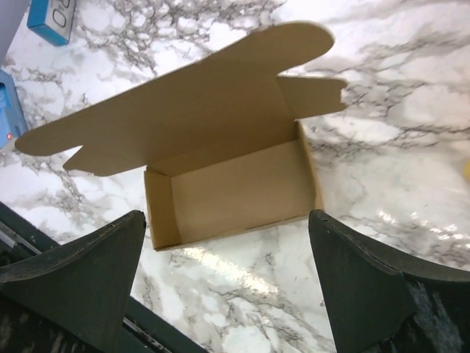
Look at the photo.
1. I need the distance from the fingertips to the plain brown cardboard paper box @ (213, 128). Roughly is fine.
13 centimetres
